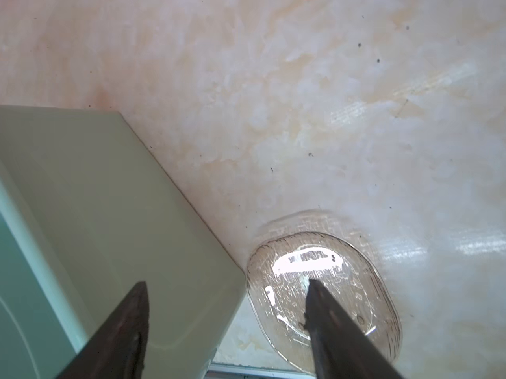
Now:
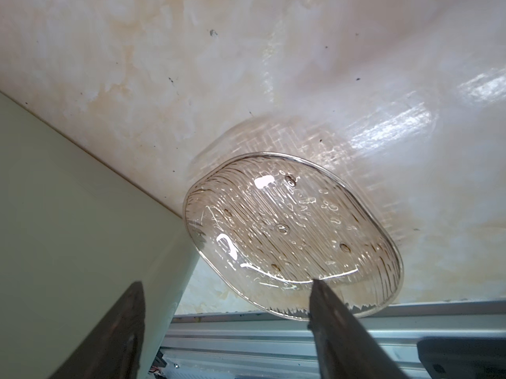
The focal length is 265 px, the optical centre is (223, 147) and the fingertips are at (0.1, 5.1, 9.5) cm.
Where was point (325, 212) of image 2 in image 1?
[352, 288]
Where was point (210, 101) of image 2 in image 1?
[293, 190]
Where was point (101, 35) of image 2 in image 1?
[236, 130]
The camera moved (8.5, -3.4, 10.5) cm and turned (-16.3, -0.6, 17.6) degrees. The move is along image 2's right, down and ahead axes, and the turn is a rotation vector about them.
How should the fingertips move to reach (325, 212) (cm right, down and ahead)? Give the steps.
In image 1: (352, 288)
Lens distortion: small, but non-square pixels can throw off triangulation
Estimated depth ≈ 18.3 cm
Right of the camera ≈ 7.1 cm
Down from the camera ≈ 4.2 cm
From the fingertips = (right, down, depth) - fingertips = (7.1, 4.2, 18.3) - (0.1, 5.1, 9.5) = (7.0, -0.9, 8.8) cm
Between the fingers? no
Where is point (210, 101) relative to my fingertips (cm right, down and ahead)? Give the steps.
In image 1: (293, 190)
Lens distortion: small
Without the rotation = (293, 190) rotated by (16.3, 0.6, -17.6) degrees = (295, 91)
Disparity in x = 295 - 210 = 85 px
Pixels from centre = 295 - 223 = 72 px
Depth = (focal length · move right - pixels from centre · move ahead) / disparity = (265 · 8.5 - 72 · 10.5) / 85 = (2252.5 - 756) / 85 = 1496.5 / 85 = 17.6 cm
Right of the camera ≈ -0.8 cm
Down from the camera ≈ -2.9 cm
From the fingertips = (right, down, depth) - fingertips = (-0.8, -2.9, 17.6) - (0.1, 5.1, 9.5) = (-0.9, -8.0, 8.1) cm
Between the fingers? no
